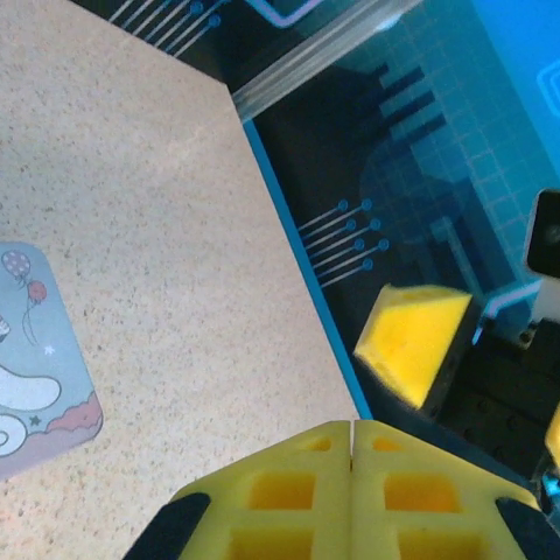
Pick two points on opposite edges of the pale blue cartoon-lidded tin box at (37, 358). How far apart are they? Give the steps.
Actual size ≈ 12.7 cm
Opposite edges: (37, 250), (37, 462)
Size in pixels = 462 - 250 = 212 px
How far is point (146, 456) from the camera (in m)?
0.375
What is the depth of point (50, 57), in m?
0.461
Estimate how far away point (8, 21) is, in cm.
43.4
